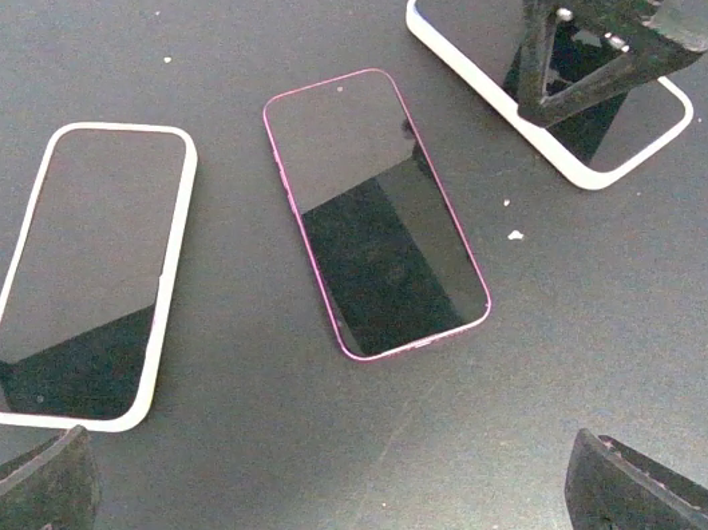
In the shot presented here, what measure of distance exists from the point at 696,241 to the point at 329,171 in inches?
7.05

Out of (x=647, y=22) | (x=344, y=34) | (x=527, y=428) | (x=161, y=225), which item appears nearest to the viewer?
(x=647, y=22)

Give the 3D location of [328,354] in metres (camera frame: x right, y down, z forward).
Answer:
(-0.012, 0.040, 0.234)

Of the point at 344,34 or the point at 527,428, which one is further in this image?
the point at 344,34

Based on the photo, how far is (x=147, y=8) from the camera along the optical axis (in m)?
0.313

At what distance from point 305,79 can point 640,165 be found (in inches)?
7.11

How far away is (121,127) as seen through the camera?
267 millimetres

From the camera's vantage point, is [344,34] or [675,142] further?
[344,34]

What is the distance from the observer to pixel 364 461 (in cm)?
21.8

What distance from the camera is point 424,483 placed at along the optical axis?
0.215 metres

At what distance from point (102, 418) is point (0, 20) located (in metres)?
0.258

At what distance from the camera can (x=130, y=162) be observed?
0.849ft

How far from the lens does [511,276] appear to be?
0.819 feet

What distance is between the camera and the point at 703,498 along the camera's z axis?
0.072 metres

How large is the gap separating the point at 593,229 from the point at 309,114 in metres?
0.152

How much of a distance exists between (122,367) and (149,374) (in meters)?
0.012

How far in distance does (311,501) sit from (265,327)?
0.077 metres

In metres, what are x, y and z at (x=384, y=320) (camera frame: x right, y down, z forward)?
(0.013, 0.025, 0.234)

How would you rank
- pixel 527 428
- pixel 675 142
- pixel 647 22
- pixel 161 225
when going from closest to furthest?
1. pixel 647 22
2. pixel 527 428
3. pixel 161 225
4. pixel 675 142

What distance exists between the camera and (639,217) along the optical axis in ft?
0.859

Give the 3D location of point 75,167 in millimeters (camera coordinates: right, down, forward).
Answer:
(-140, -49, 257)

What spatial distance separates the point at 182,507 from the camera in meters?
0.210

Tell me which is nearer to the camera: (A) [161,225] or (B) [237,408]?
(B) [237,408]
